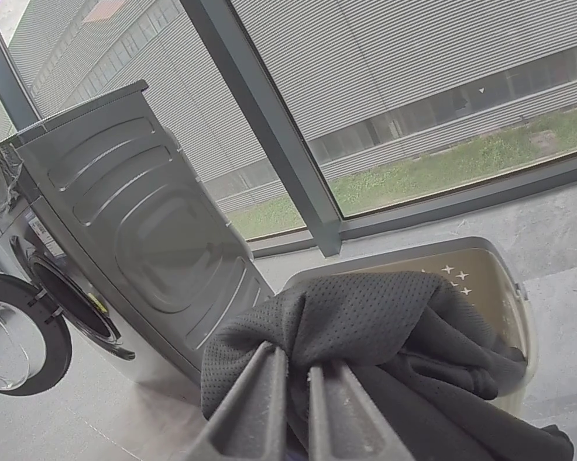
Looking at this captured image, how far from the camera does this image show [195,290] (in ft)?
2.412

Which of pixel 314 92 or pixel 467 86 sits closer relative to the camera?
pixel 467 86

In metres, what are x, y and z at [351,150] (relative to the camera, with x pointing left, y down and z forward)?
(-0.230, -0.288, 1.062)

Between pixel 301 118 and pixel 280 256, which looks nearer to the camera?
pixel 301 118

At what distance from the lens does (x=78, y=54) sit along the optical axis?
3.669ft

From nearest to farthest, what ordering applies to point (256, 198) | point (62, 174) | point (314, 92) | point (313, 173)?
1. point (62, 174)
2. point (314, 92)
3. point (313, 173)
4. point (256, 198)

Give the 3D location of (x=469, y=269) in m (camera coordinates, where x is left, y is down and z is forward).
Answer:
(-0.290, 0.069, 0.449)

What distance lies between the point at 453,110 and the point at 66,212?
3.548 feet

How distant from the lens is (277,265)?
4.321ft

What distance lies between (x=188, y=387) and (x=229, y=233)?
1.428 feet

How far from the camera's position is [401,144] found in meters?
0.985

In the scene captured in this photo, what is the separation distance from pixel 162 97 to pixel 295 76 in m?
0.590

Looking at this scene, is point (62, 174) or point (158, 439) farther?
point (158, 439)

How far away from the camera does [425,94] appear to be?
85.3 centimetres

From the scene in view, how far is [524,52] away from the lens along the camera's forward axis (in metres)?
0.662

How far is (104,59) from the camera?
1095mm

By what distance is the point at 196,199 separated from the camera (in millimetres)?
790

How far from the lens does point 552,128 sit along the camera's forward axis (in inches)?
30.15

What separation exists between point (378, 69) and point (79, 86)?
1.436 metres

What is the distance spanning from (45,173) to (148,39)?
0.824 metres

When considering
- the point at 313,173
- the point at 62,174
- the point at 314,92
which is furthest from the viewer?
the point at 313,173

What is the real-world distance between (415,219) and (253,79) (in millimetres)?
742

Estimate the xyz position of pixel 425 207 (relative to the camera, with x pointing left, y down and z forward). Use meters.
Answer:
(-0.491, -0.072, 1.030)
